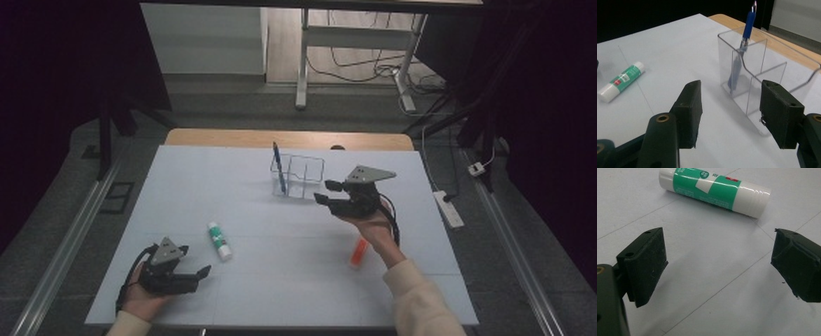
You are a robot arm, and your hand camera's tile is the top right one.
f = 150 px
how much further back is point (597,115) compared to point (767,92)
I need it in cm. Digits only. 17.1
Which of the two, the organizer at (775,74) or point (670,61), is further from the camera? point (670,61)
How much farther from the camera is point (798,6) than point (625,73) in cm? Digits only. 111.8
